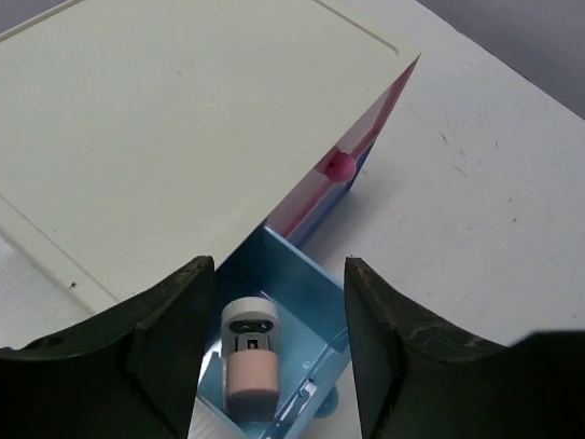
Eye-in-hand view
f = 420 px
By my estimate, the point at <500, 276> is 37 cm from the camera.
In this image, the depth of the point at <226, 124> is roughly 21 cm.
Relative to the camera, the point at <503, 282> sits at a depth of 37 cm.
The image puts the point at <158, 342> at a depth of 9 cm.
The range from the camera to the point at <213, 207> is 19 cm.
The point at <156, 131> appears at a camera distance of 20 cm.
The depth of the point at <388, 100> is 27 cm.
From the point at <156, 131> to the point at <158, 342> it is 14 cm.
